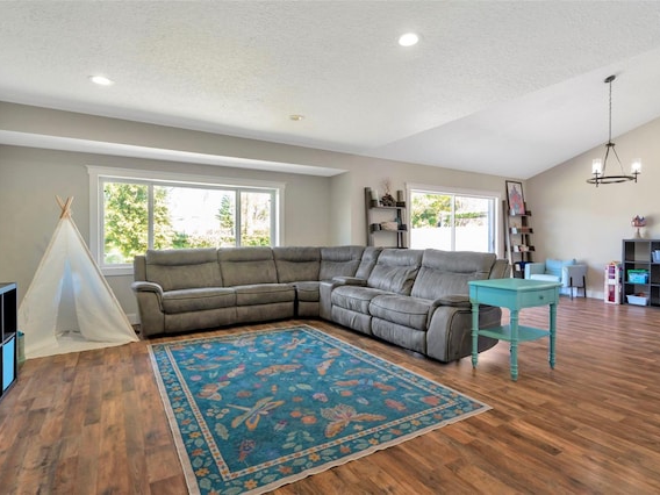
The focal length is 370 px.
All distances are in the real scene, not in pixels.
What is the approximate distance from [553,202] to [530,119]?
285 cm

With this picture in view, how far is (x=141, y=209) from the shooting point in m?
4.99

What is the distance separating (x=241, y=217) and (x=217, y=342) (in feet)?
7.64

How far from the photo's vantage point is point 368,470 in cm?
176

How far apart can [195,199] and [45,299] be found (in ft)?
7.29

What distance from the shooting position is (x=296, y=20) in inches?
91.7

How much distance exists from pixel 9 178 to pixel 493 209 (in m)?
7.78

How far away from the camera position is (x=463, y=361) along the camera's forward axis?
330 cm

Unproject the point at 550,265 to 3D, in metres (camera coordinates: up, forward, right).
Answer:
(-0.35, 7.30, 4.31)

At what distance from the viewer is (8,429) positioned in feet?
7.02

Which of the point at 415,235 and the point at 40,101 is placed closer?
the point at 40,101

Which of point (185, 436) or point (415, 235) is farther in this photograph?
point (415, 235)

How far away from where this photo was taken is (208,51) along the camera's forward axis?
2.69 metres

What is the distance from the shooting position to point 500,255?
7641 millimetres

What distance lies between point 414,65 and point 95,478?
3.28m

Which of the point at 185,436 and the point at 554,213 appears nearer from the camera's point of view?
the point at 185,436

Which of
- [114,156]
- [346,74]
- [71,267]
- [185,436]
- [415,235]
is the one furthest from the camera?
[415,235]

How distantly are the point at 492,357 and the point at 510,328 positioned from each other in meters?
0.57

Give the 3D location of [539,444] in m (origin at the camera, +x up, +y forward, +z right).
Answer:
(-1.04, 1.97, 1.11)

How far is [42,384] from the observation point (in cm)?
283

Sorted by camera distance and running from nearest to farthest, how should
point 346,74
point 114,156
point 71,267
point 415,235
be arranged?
point 346,74 < point 71,267 < point 114,156 < point 415,235

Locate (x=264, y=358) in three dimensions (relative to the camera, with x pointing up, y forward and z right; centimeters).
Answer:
(-100, 339, -59)

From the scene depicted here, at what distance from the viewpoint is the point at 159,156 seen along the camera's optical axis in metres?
4.75
